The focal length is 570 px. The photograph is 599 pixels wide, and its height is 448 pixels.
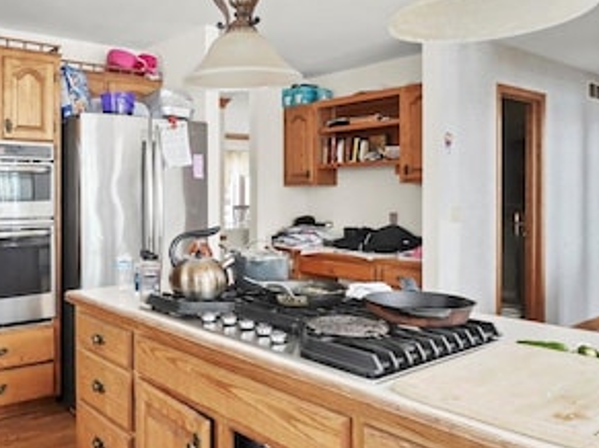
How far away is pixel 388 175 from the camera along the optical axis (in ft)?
16.0

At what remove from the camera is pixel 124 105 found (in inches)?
133

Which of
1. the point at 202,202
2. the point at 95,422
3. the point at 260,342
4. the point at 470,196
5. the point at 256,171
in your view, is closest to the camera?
the point at 260,342

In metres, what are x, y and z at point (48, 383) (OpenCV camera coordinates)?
(-1.48, 0.94, 3.13)

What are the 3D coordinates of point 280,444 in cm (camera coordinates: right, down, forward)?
(-5, 49, 131)

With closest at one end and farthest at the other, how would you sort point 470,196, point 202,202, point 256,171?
point 202,202 < point 470,196 < point 256,171

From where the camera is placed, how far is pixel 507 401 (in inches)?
42.2

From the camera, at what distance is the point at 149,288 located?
6.40 ft

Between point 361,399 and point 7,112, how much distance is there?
267cm

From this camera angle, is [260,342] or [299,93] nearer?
[260,342]

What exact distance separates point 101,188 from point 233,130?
13.5 ft

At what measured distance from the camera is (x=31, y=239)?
3025 millimetres

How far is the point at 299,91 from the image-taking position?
5.00 meters

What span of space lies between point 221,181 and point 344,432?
8.91 ft

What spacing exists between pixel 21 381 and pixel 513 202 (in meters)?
4.94

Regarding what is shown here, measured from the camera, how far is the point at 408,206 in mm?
4777

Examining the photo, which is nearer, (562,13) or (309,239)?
(562,13)

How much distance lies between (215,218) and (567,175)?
11.2 ft

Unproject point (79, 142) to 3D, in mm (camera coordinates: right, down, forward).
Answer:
(-1284, -475, 3094)

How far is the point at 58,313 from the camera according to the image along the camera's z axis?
318 cm

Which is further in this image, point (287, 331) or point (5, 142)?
point (5, 142)

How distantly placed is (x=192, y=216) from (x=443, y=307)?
2251mm

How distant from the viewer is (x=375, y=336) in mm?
1369
